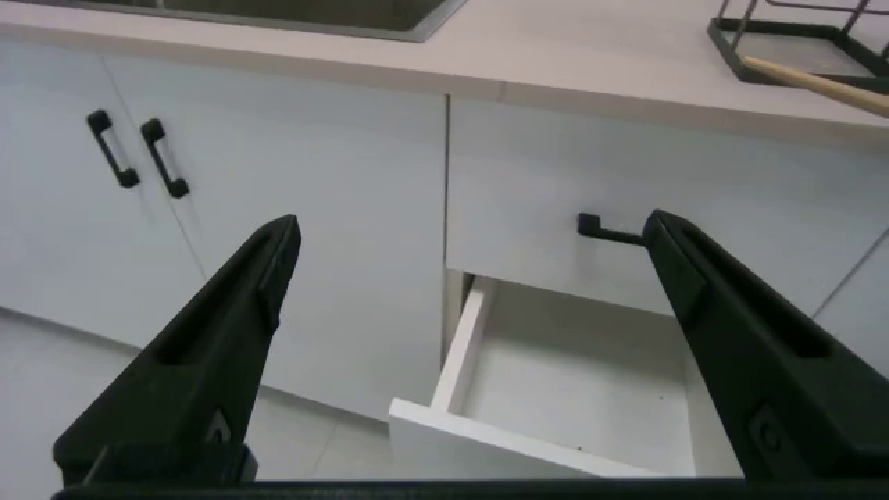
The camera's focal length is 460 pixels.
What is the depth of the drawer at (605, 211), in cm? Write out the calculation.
Actual size ≈ 37.2 cm
Endpoints: (449, 191), (870, 246)
Size in the image = sqrt((870 - 449)^2 + (246 - 191)^2) = 425 px
Depth = focal length * actual size / size in the image = 460 * 37.2 / 425 = 40.3 cm
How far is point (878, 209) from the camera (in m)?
0.365
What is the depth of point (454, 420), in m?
0.410
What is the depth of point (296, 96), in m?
0.445
